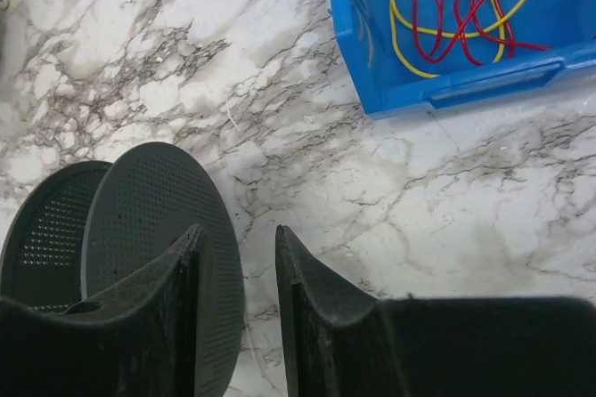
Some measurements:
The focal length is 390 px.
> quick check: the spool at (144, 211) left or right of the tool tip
The answer is left.
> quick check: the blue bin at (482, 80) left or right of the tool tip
The answer is right.
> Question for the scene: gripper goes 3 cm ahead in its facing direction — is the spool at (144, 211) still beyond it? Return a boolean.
true
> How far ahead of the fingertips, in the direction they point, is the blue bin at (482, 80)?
Around 12.3 cm to go.
